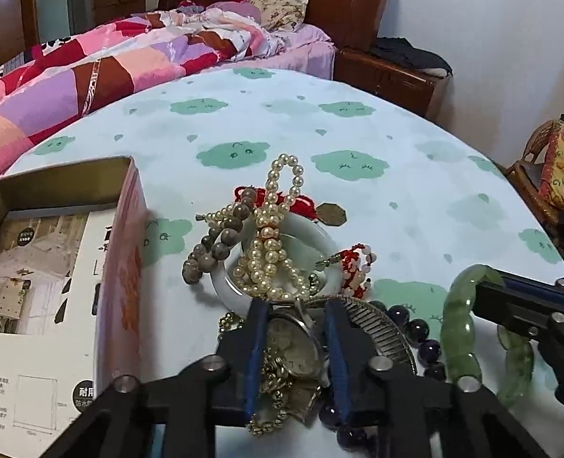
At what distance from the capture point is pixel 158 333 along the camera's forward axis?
14.1 centimetres

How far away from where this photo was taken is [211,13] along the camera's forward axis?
1.06 metres

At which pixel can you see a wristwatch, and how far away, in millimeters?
(295, 348), 114 millimeters

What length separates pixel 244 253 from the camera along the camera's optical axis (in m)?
0.16

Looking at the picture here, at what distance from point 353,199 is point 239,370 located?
177mm

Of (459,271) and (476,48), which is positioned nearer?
(459,271)

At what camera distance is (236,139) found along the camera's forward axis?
276 millimetres

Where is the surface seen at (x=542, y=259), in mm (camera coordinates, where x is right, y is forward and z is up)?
(223, 177, -26)

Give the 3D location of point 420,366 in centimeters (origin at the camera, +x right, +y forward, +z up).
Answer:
(7.3, 13.2, -7.4)

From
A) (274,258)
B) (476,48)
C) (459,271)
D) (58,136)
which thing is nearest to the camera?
(274,258)

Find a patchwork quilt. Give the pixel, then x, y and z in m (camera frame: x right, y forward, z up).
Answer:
[99,84], at (-0.518, 0.637, 0.408)

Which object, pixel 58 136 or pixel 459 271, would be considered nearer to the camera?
pixel 459 271

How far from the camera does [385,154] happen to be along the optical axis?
274mm

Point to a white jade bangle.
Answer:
(329,246)

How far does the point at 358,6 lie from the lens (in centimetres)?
116.2

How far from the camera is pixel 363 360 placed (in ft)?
0.25

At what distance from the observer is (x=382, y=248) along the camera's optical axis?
7.59 inches

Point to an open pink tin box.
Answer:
(19, 284)

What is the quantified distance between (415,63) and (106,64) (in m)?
1.30

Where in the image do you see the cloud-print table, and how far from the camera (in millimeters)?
(386,131), 306 millimeters

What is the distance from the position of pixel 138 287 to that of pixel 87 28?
3.38 m

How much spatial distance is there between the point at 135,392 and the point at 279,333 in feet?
0.22

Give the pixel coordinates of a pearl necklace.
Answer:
(273,236)
